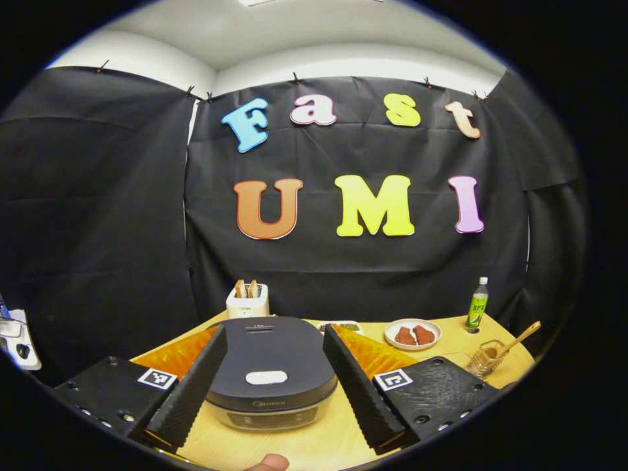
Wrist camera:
How much distance lies between pixel (411, 105) and the toaster at (248, 301), point to point, in cm? 126.3
For this image, determine the depth of the toaster at (248, 301). Give it in cm. 53.9
Measure how far pixel (397, 310) and pixel (398, 224) are from each other. Give it in cm. 43.3
Report the depth value at pixel (213, 252). Give it in cm. 87.5
Depth reading at pixel (411, 105), in cm? 81.2
Please tell me the depth of pixel (398, 224) as seen from the camera. Give it in cm. 85.4
How far from the camera would you say pixel (397, 310) is, in cm? 84.3
